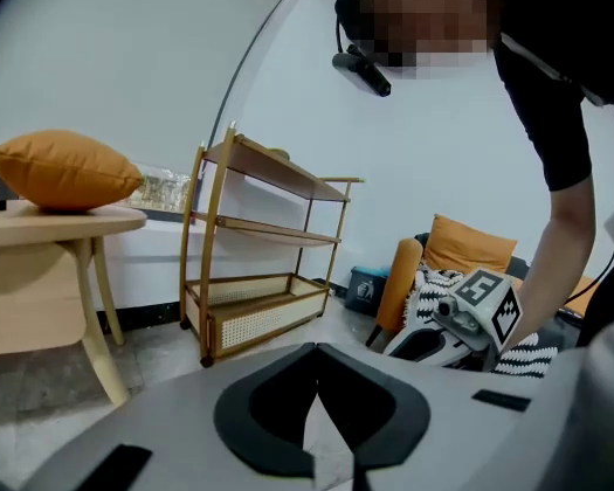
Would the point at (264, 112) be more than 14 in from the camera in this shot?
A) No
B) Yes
B)
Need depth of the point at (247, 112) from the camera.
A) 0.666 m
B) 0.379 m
A)
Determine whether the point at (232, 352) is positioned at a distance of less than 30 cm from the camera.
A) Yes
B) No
B)
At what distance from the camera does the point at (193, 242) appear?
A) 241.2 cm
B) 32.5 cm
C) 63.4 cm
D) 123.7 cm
C)
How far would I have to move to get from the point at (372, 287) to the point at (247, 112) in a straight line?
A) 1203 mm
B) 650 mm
A)
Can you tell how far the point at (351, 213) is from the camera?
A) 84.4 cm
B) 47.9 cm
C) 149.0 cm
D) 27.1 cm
C)
